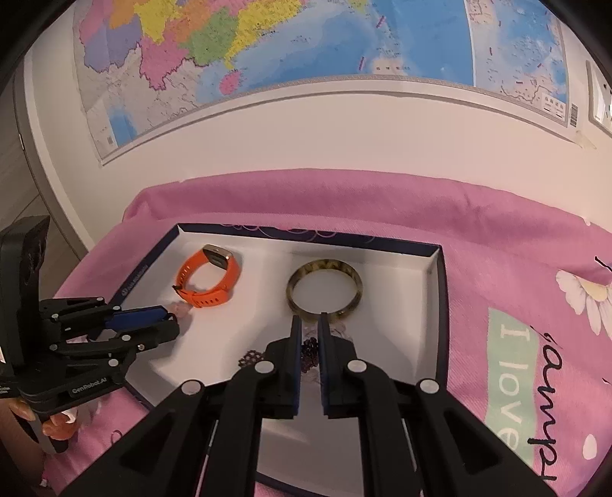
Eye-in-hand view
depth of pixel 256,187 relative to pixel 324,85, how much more 10.1 cm
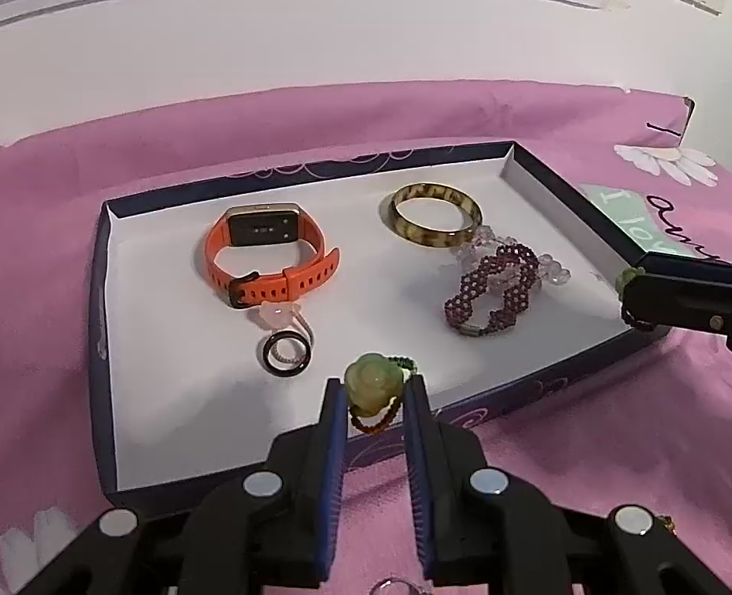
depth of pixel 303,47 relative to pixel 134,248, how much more 7.5 cm
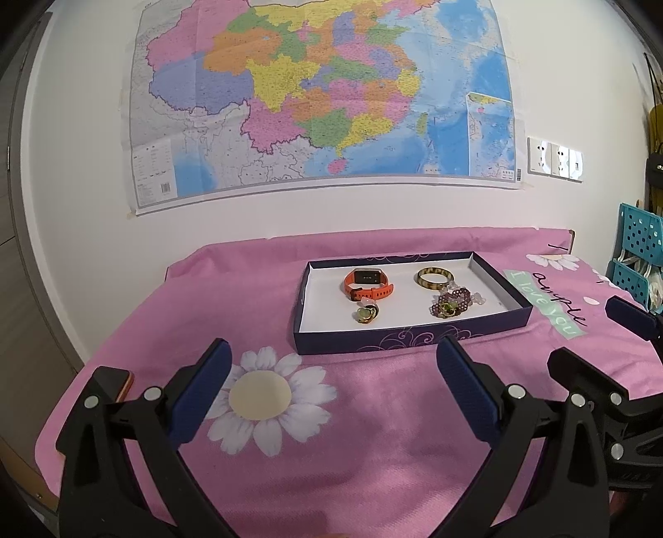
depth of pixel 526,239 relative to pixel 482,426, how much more 42.6 cm
